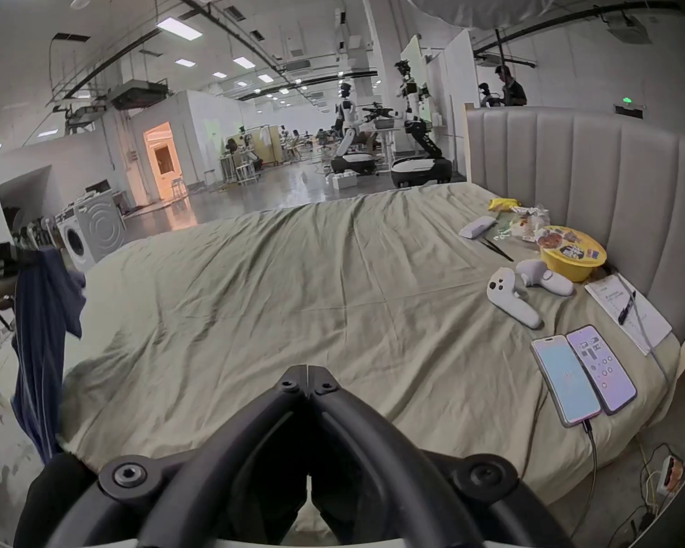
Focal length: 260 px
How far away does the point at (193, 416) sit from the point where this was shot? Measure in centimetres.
29.0
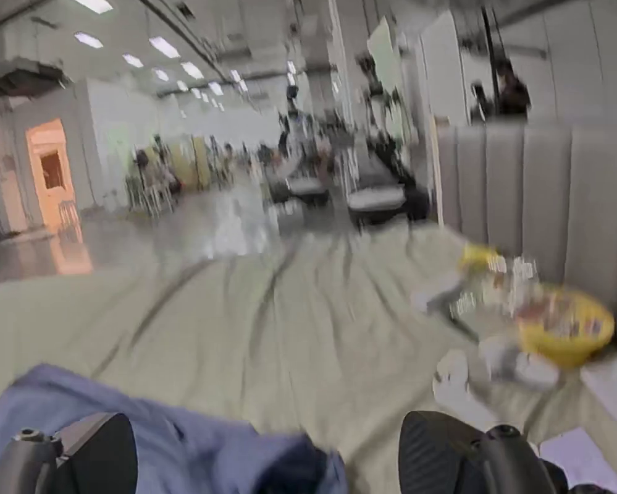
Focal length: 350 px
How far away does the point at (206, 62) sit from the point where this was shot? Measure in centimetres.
691.3
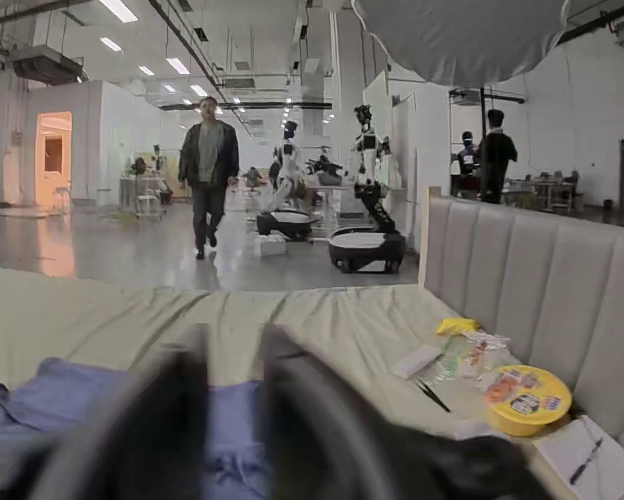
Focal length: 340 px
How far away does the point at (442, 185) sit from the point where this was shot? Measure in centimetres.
285.0
